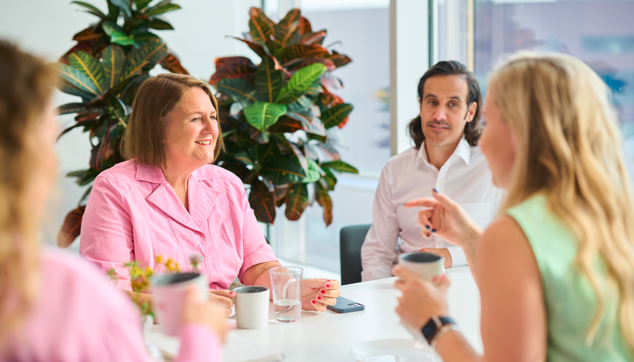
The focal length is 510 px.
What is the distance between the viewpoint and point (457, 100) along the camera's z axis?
8.70ft

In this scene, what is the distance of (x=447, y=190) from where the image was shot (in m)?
2.65

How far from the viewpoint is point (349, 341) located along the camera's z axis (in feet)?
4.36

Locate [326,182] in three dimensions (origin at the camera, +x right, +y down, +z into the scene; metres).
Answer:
(0.07, 0.01, 3.46)

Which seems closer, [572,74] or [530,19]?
[572,74]

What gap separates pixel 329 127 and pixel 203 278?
2586mm

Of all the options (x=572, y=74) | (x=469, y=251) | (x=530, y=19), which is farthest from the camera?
(x=530, y=19)

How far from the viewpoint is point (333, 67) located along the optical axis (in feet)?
10.7

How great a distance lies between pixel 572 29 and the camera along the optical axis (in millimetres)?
3055

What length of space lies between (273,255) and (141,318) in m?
0.90

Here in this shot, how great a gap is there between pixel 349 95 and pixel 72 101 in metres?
2.30

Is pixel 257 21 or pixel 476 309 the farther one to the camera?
pixel 257 21

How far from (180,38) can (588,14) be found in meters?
3.14

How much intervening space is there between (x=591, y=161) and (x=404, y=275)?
45 centimetres

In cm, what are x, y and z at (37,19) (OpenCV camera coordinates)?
(-199, -115, 364)

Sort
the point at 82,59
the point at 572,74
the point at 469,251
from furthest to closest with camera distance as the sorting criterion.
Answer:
the point at 82,59
the point at 469,251
the point at 572,74

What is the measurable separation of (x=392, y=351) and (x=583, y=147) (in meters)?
0.66

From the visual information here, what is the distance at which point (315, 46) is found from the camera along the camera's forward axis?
3.18 metres

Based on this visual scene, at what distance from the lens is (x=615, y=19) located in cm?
286

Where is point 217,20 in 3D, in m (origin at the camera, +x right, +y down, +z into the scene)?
(-0.90, -1.46, 4.65)

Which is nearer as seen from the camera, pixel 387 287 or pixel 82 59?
pixel 387 287

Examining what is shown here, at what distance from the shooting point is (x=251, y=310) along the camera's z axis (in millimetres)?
1391

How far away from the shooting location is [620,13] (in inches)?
112
